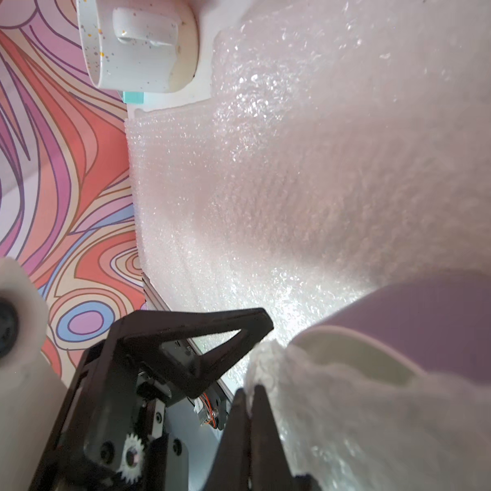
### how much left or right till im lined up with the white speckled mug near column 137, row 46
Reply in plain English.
To line the gripper up with the white speckled mug near column 137, row 46, it needs to move 0.102 m to the left.

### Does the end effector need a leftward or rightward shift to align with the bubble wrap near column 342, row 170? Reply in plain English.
Relative to the end effector, the bubble wrap near column 342, row 170 falls on the right.

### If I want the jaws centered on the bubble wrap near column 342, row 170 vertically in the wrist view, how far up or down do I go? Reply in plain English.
According to the wrist camera, the bubble wrap near column 342, row 170 sits relative to the claw's center line at 0.050 m up.

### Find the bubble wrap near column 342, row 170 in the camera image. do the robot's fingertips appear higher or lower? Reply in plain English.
The robot's fingertips are lower in the camera image.

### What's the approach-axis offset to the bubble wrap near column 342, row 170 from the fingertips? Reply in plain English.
The approach depth from the fingertips to the bubble wrap near column 342, row 170 is about 0.111 m.

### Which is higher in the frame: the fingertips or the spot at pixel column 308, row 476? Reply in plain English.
In the frame, the fingertips appear higher than the spot at pixel column 308, row 476.

